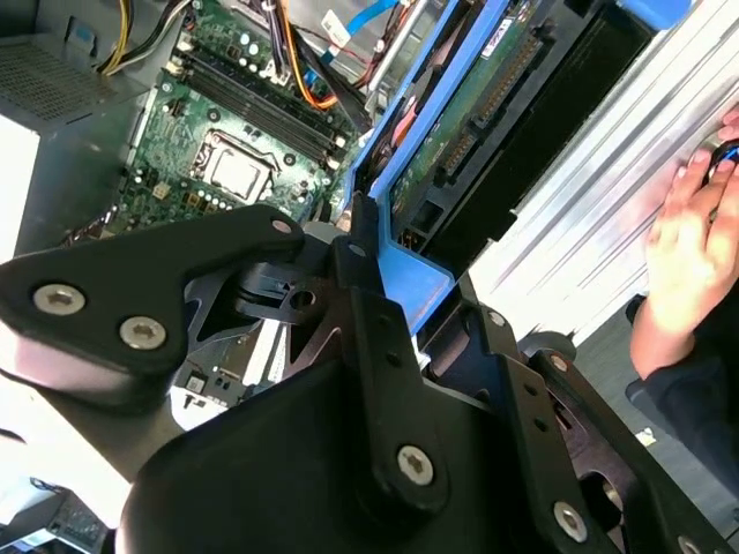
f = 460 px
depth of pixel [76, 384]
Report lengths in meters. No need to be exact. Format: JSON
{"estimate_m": 0.06}
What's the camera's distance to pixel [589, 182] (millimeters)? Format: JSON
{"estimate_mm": 437}
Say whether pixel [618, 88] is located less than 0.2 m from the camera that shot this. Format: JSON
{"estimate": false}
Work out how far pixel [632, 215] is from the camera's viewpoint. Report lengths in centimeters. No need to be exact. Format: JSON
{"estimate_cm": 45}
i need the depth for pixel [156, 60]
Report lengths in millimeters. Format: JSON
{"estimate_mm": 387}
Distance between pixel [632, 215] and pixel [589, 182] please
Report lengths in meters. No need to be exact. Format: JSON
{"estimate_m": 0.06}
